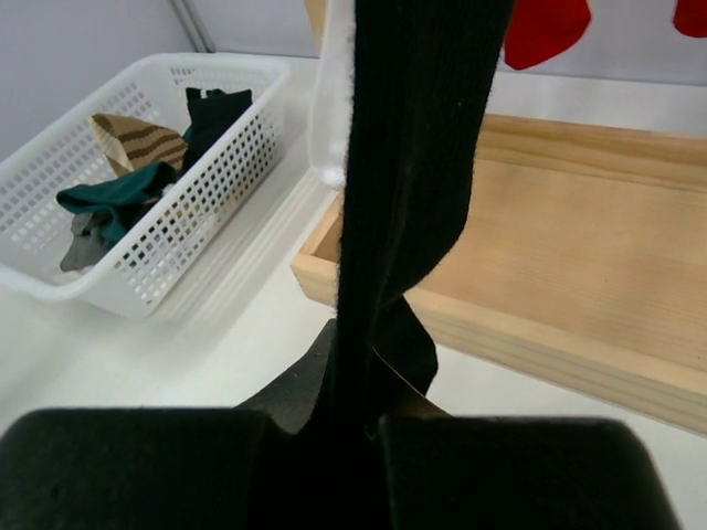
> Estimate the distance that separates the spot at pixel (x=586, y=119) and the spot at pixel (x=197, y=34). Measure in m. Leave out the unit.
0.712
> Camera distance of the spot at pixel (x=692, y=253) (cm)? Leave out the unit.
34.4
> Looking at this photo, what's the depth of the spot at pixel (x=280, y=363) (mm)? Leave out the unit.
369
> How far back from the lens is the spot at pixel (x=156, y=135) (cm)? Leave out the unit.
53.9
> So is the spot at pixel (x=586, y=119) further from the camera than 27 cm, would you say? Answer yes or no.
Yes.
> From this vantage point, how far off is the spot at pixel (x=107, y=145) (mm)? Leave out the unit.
548
